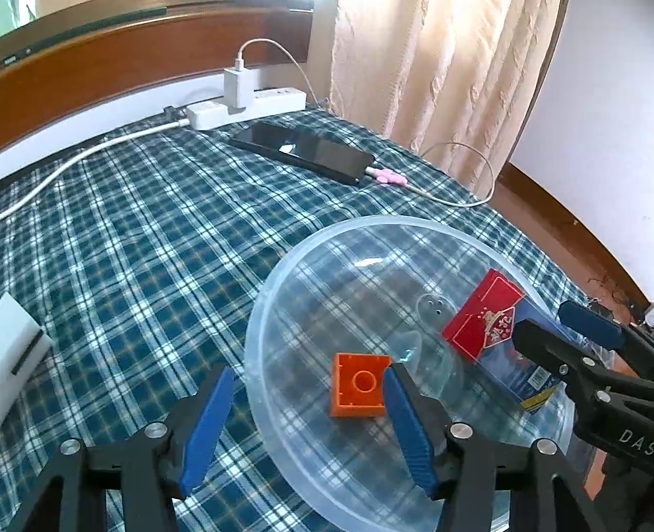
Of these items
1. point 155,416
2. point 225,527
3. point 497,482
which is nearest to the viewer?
point 497,482

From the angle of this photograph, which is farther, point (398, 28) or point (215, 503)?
point (398, 28)

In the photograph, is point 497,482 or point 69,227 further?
point 69,227

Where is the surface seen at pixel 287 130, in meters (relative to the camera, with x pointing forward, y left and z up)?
(0.375, 0.049, 0.175)

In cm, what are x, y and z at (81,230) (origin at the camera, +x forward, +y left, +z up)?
(22.2, 22.4, 3.8)

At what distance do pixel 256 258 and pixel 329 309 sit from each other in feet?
0.233

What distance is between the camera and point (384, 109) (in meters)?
0.652

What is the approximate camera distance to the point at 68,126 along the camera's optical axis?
32.4 centimetres

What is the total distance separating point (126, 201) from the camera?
25.6cm

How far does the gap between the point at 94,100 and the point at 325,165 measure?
38.5 centimetres

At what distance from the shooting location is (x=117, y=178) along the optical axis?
0.913 feet

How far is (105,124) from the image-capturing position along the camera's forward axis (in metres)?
0.368

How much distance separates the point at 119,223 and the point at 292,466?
244mm

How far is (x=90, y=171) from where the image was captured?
0.930 feet

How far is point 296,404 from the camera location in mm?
160

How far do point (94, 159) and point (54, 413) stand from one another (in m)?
0.317

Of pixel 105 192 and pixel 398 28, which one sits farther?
pixel 398 28

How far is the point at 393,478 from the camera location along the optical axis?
139mm

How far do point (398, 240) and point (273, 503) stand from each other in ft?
0.682

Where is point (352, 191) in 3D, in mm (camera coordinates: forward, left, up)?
(313, -26, 76)

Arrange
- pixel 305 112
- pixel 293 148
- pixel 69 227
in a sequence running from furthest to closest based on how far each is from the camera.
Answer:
1. pixel 305 112
2. pixel 293 148
3. pixel 69 227

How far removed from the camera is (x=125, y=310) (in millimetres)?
181

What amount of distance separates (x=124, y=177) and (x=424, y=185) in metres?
0.343
